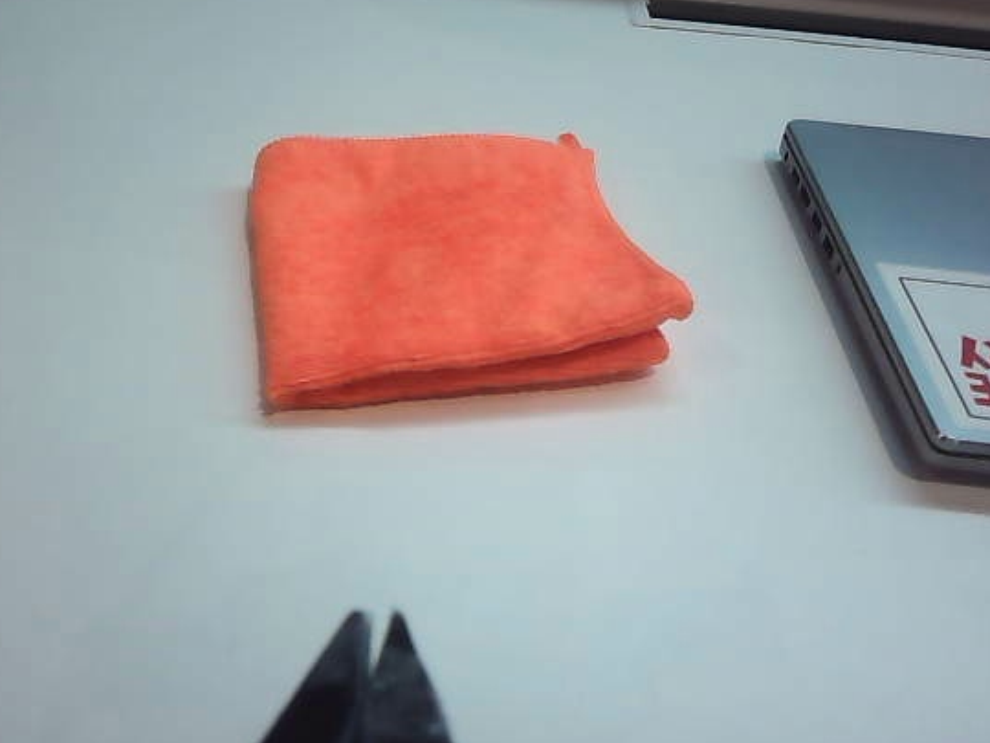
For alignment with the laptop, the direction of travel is right.
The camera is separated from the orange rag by 31.6 centimetres.
